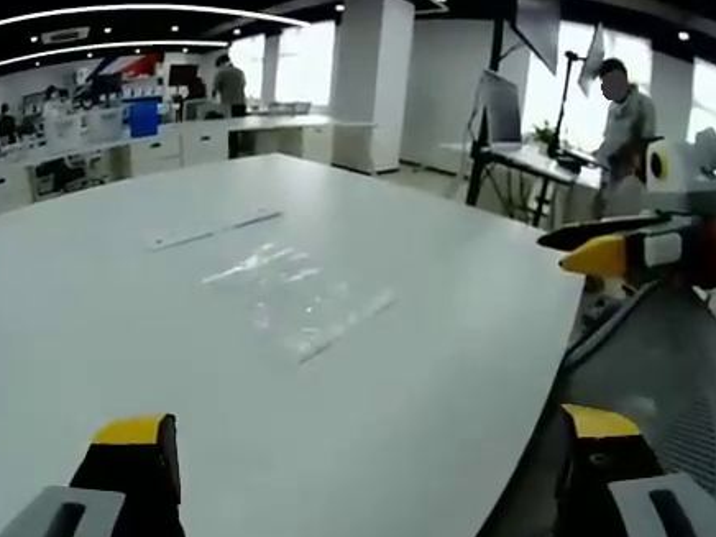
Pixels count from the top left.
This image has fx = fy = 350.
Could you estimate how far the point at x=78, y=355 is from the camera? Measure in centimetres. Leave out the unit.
27.7
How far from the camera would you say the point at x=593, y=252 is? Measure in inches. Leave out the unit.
7.8
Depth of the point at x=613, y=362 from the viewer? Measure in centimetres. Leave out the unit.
26.5
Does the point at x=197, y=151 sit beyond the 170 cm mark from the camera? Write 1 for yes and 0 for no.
1
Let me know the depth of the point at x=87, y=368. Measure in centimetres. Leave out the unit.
26.6
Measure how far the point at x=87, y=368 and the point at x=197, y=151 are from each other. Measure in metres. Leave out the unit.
2.356
